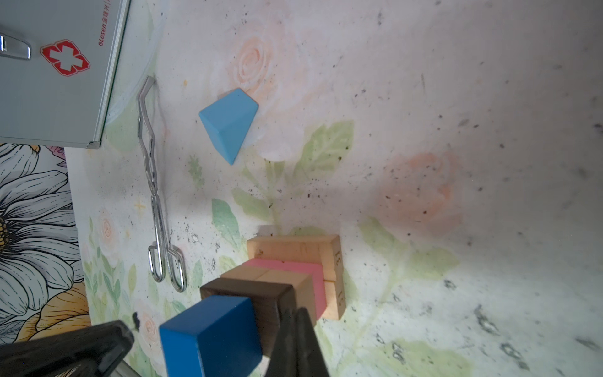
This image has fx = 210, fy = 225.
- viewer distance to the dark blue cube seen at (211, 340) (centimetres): 8.3
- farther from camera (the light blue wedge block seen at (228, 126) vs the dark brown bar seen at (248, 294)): light blue wedge block
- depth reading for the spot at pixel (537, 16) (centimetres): 8.9
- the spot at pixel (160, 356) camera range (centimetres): 31.1
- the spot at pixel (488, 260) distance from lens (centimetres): 10.5
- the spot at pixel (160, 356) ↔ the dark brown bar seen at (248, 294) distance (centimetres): 32.1
